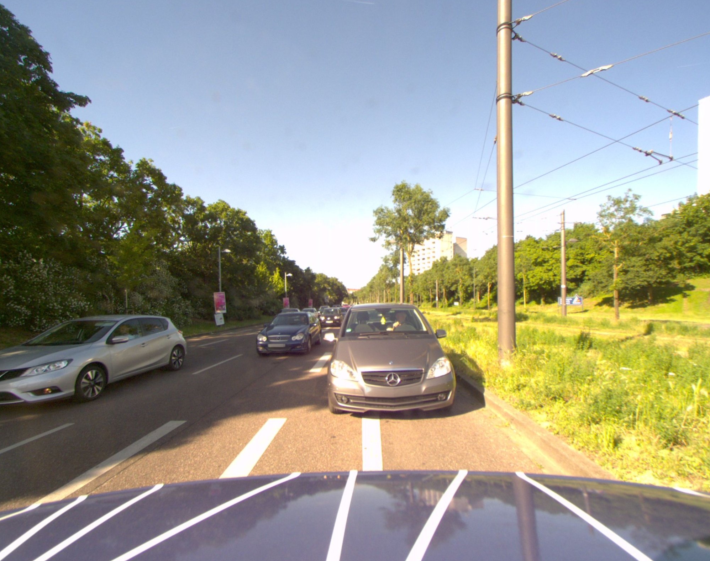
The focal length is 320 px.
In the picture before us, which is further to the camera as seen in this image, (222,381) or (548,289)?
(548,289)

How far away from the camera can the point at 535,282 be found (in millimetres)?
49174

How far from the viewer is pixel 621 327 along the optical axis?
611 inches

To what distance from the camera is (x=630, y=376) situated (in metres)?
5.45

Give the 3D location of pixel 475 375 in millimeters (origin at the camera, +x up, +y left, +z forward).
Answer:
(-1867, -2335, 6182)

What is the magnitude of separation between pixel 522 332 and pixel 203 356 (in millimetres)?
11118

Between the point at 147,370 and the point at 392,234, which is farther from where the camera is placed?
the point at 392,234

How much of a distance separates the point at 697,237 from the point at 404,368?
4902 centimetres

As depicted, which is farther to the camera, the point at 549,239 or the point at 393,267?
the point at 549,239

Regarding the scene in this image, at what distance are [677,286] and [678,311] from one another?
827 centimetres

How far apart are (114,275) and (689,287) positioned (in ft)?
177

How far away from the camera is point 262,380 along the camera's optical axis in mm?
7356

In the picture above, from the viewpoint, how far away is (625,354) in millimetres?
7417

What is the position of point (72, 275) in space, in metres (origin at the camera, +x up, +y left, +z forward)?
(0.24, 15.26, 17.45)

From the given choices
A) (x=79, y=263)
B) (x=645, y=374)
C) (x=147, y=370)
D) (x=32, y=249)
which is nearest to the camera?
(x=645, y=374)

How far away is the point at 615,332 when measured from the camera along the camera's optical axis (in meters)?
15.3

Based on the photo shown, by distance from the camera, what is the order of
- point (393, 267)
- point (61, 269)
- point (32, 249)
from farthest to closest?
1. point (393, 267)
2. point (61, 269)
3. point (32, 249)

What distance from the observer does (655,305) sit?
3407cm

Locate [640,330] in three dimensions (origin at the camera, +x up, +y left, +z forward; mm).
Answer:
(-2340, -13149, 14861)

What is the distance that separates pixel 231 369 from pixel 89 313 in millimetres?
12947

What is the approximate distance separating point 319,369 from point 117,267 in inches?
631

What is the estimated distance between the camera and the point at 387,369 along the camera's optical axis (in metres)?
4.21

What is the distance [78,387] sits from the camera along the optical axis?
5362mm
